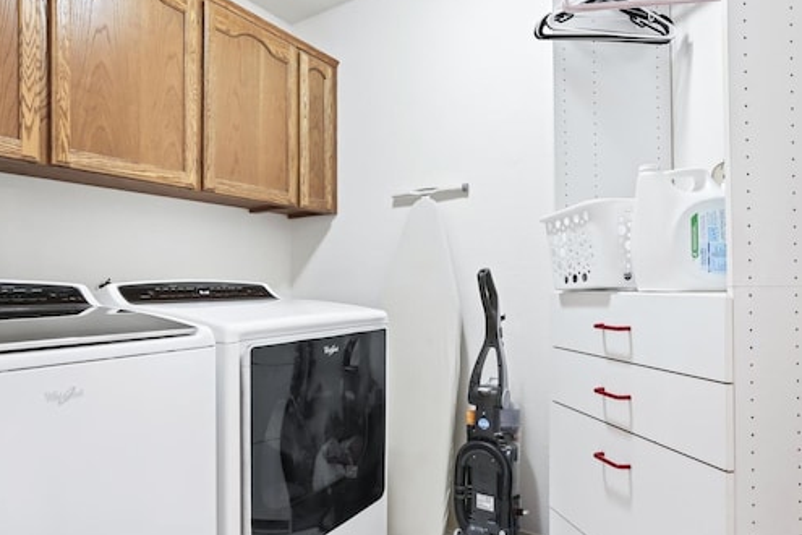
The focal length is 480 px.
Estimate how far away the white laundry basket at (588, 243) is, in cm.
127.7
